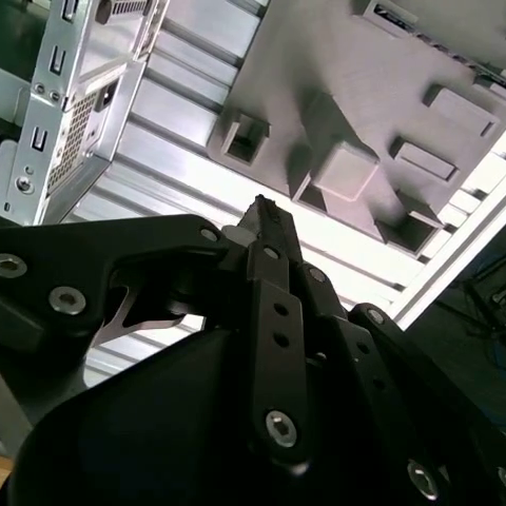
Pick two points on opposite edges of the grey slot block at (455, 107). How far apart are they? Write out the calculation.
True span ~ 6.1 cm
Opposite edges: (429, 93), (494, 129)
Span in the image = sqrt((494 - 429)**2 + (129 - 93)**2) = 74 px
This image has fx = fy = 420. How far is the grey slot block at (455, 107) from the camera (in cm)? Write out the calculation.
Depth = focal length * true span / span in the image = 420 * 6.1 / 74 = 34.6 cm
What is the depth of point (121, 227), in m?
0.101
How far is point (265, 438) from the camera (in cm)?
6.1
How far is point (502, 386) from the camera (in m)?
1.688
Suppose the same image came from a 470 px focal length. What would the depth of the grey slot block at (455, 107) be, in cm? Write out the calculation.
Depth = focal length * true span / span in the image = 470 * 6.1 / 74 = 38.7 cm
